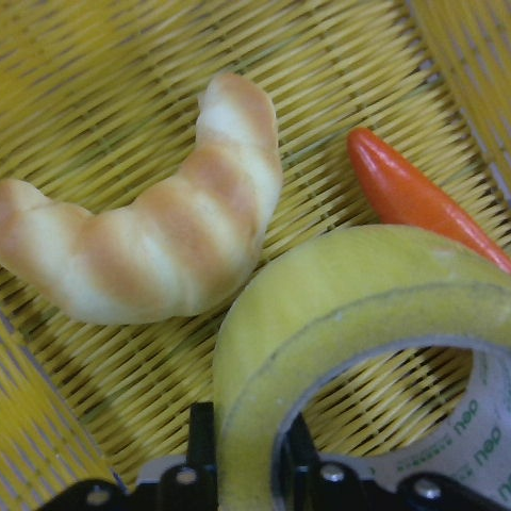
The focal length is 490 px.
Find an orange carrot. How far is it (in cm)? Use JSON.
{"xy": [402, 196], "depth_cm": 20.9}
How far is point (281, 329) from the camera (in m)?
0.12
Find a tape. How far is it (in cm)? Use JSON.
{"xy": [360, 293], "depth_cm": 11.8}
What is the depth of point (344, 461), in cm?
17.9
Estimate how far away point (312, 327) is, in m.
0.12
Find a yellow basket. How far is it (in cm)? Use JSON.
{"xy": [10, 401], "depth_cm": 18.4}
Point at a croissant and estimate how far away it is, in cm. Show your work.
Location: (159, 258)
Edges: (28, 282), (279, 160)
Size in the image = √((279 - 28)² + (282 - 160)²) = 279 px
Real size ≈ 10.2 cm
Depth = focal length · real size / size in the image = 490 · 10.2 / 279 = 17.9 cm
